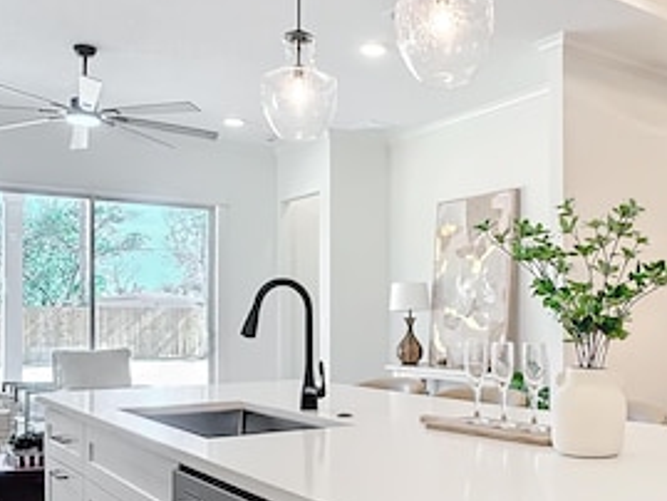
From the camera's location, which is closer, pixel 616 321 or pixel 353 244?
pixel 616 321

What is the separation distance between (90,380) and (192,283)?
1.84 m

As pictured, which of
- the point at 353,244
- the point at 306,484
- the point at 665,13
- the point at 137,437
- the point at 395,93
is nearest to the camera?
the point at 306,484

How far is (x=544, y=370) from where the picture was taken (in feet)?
5.81

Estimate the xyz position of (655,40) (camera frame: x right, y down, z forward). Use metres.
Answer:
(1.98, -1.26, 4.59)

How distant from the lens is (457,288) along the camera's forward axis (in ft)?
20.5

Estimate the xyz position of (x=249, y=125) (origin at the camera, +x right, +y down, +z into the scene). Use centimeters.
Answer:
(-71, -109, 712)

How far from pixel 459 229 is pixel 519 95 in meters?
1.16

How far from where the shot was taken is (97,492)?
224 centimetres

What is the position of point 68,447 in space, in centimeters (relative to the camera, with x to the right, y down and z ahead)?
(-86, 66, 259)

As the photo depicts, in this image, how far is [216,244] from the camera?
25.6 feet

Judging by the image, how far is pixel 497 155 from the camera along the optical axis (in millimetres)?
6065

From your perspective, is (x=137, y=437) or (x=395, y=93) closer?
(x=137, y=437)

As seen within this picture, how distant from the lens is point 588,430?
149 centimetres

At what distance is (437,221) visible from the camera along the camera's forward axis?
659 cm

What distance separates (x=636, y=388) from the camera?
4.95 m

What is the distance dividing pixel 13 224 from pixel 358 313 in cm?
308

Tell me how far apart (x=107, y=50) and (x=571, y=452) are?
446cm

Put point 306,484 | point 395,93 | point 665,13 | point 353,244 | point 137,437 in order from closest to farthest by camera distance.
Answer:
point 306,484 < point 137,437 < point 665,13 < point 395,93 < point 353,244

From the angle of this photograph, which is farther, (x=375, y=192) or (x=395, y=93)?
(x=375, y=192)

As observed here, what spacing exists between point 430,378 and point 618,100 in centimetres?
250

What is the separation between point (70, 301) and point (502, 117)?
4164mm

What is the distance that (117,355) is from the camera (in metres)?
6.34
